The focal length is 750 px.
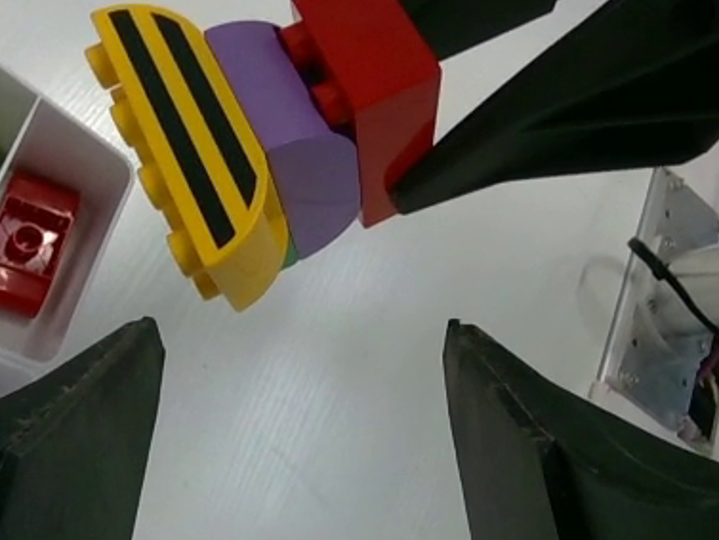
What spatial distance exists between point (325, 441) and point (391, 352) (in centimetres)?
6.9

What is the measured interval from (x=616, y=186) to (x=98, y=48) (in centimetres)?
51.4

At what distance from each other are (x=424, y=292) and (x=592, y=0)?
301 millimetres

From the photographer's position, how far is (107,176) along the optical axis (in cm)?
32.3

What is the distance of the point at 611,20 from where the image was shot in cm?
14.5

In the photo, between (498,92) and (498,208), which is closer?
(498,92)

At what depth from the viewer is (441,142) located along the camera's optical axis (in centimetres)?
17.4

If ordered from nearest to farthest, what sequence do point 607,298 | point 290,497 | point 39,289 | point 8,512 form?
1. point 8,512
2. point 39,289
3. point 290,497
4. point 607,298

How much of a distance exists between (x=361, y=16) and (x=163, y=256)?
264mm

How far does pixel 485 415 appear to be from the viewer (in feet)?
0.373

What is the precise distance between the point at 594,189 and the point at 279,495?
1.113 feet

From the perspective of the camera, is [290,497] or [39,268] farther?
[290,497]

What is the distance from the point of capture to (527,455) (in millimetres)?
91

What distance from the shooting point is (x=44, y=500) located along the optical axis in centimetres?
9.1

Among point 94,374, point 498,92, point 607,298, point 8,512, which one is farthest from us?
point 607,298

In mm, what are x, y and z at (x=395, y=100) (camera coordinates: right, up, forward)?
(7, 33, 145)

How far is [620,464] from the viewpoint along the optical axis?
0.078 meters

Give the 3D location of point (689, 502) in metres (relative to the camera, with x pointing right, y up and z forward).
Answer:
(0.023, -0.016, 0.054)

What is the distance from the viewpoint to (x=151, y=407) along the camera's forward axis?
14.6 cm

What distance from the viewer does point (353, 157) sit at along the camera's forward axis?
0.519 ft

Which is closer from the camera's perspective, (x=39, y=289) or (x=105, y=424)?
(x=105, y=424)

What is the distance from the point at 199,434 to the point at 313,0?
0.915ft

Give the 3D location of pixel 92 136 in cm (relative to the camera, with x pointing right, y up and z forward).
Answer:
(-10.9, 5.4, 29.8)
